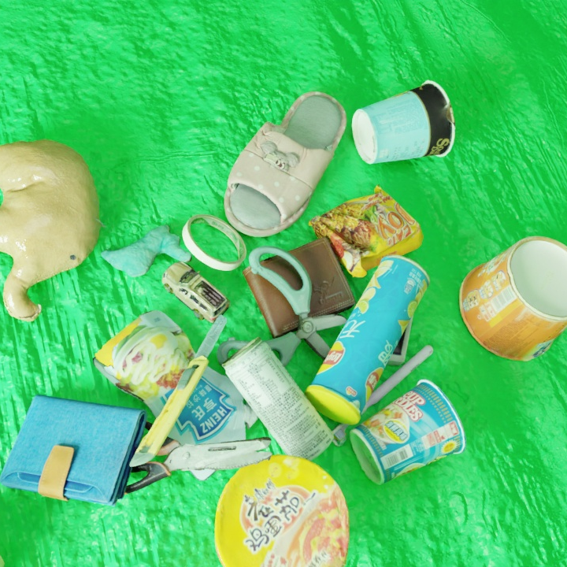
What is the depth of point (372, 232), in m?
0.955
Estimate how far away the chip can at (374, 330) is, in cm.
87.8
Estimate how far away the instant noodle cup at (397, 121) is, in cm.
104.1
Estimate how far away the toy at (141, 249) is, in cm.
89.3
